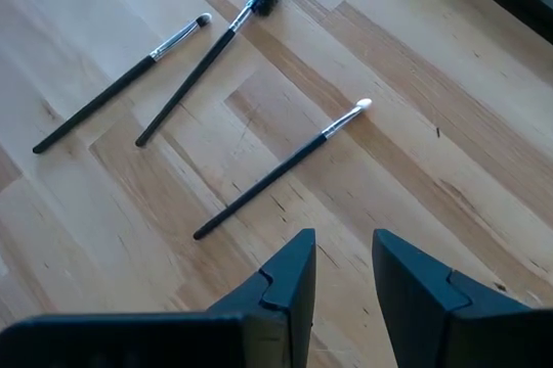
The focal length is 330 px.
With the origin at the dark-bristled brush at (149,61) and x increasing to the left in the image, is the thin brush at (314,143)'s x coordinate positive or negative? Negative
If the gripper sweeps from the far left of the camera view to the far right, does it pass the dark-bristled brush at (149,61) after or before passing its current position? Before
